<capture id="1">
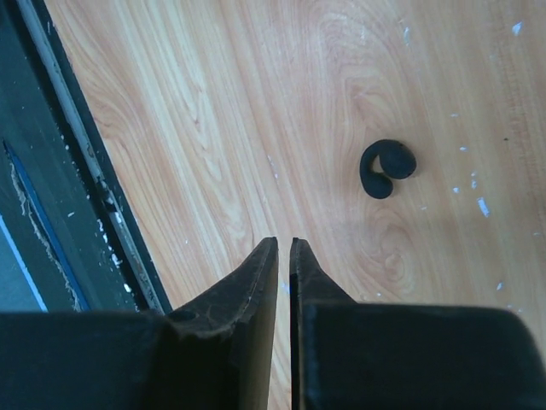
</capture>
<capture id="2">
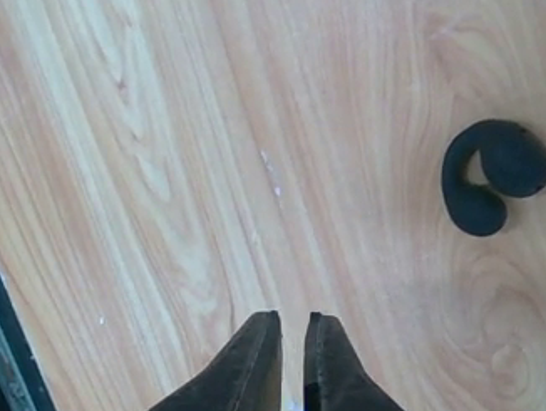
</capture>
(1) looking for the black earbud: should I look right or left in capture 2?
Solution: right
